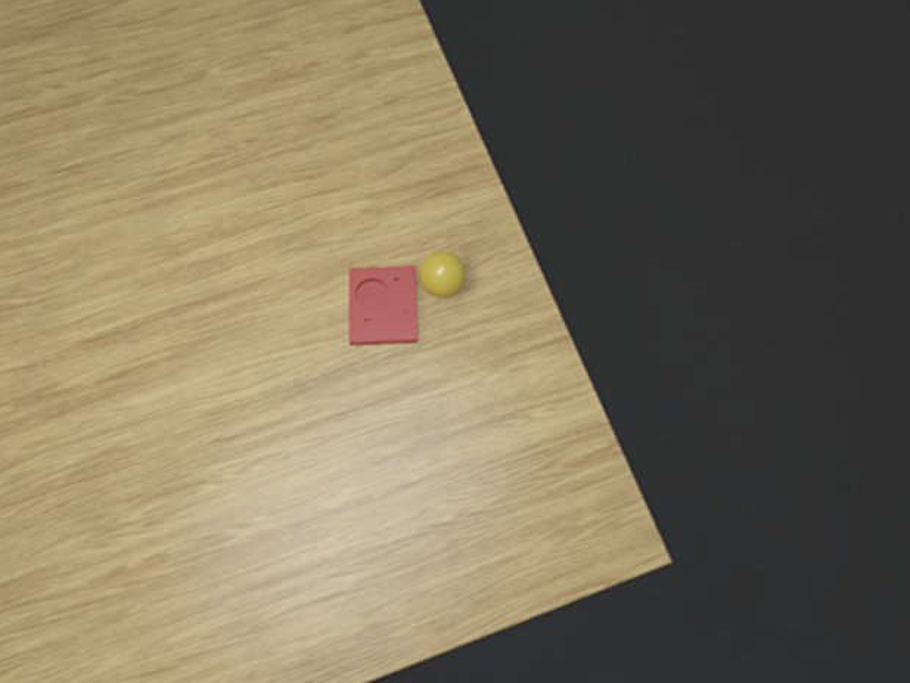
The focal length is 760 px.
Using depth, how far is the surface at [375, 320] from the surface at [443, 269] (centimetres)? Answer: 10.3
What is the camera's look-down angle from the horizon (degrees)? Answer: 70
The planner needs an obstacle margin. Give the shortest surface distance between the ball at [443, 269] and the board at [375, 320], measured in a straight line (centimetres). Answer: 0.8
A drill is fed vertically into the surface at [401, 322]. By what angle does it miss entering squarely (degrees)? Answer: 1
